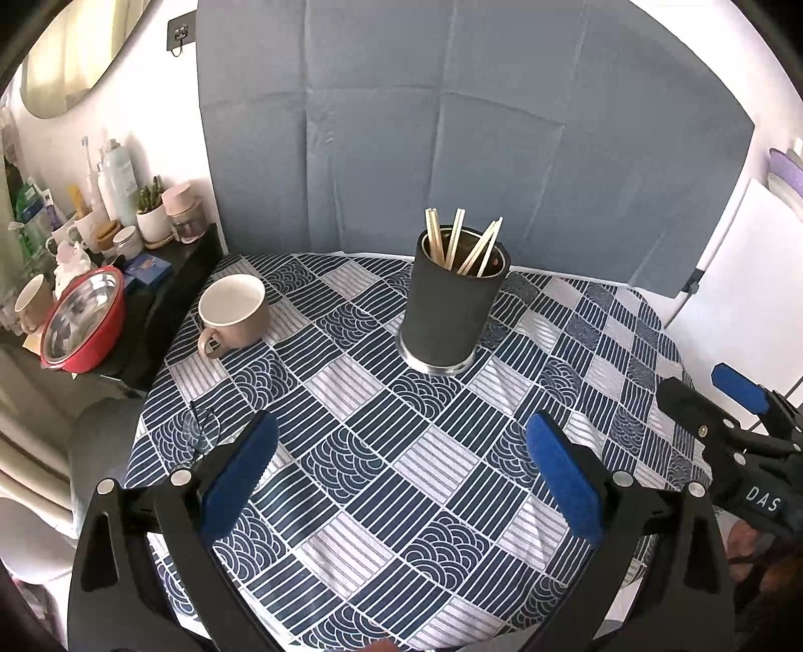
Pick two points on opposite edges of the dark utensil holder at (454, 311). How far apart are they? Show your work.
Actual span ≈ 19.5 cm
Opposite edges: (437, 374), (468, 228)
Span in the image = √((468 - 437)² + (374 - 228)²) = 149 px
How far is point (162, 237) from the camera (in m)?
0.426
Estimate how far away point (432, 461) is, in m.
0.330
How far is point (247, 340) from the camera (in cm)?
38.3
